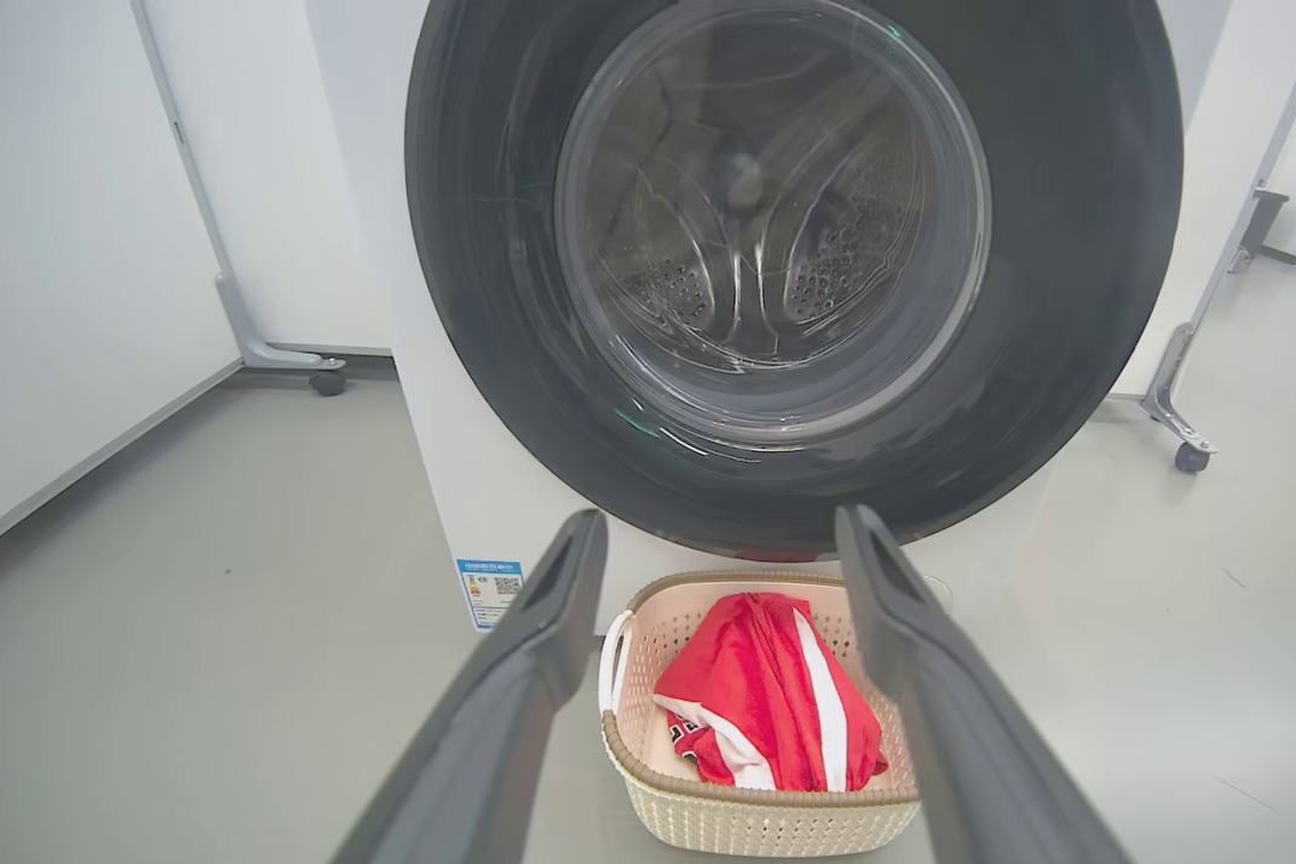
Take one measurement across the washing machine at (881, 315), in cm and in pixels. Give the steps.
Physical span ≈ 55.4 cm
Edge pixels: (388, 315), (1147, 315)
Span in the image = 1147 - 388 = 759 px
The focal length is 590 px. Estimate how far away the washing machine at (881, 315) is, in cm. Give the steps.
Distance from the camera = focal length · physical span / span in the image = 590 · 55.4 / 759 = 43.1 cm
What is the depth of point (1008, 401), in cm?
41.5
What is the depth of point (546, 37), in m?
0.362
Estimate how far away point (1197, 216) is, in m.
0.981
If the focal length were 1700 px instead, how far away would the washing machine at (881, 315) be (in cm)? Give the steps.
Distance from the camera = focal length · physical span / span in the image = 1700 · 55.4 / 759 = 124.1 cm
